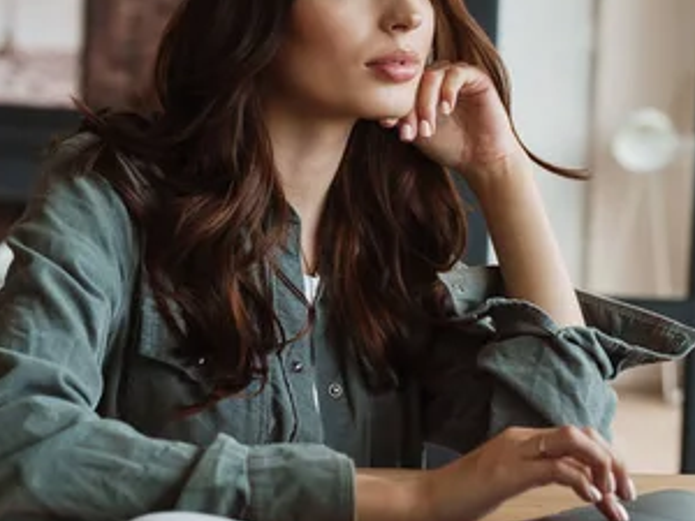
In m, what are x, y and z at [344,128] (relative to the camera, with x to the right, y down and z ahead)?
(0.00, -0.13, 1.42)

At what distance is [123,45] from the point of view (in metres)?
6.28

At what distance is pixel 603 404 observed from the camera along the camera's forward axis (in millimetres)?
1327

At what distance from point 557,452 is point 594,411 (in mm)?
319

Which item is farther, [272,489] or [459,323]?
[459,323]

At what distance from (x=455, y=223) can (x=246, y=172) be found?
275 mm

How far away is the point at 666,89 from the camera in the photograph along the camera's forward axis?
222cm

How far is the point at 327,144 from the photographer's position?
1.42 meters

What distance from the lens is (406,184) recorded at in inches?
60.0

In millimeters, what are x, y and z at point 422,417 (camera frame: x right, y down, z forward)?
(76, 158, 1487)

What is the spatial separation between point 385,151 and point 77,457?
2.03 ft

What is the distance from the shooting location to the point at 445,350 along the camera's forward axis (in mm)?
1456

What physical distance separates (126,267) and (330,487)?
38 centimetres

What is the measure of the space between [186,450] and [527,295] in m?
0.50

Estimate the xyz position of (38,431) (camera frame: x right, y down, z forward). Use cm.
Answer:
(-21, 12, 102)

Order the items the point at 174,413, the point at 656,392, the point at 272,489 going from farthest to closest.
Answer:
1. the point at 656,392
2. the point at 174,413
3. the point at 272,489

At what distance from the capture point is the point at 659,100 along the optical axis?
87.8 inches

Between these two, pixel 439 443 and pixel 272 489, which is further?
pixel 439 443

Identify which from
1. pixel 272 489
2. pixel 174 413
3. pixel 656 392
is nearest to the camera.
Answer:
pixel 272 489

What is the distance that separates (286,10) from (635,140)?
1.01 meters

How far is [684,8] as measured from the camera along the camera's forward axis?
221cm

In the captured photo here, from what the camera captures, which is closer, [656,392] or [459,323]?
[459,323]

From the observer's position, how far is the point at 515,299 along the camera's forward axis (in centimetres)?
138
